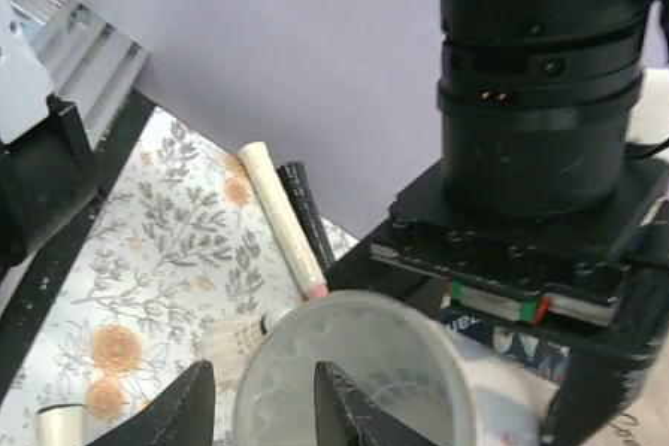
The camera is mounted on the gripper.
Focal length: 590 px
- Suppose the wrist-camera picture is spun 180 degrees. Of the white handle @ x=299, y=255 or the shuttlecock @ x=233, y=337, which ends up closer to the image's top?
- the shuttlecock
- Is the shuttlecock @ x=233, y=337 neither right of the centre nor in the exact middle of the photo?
- yes
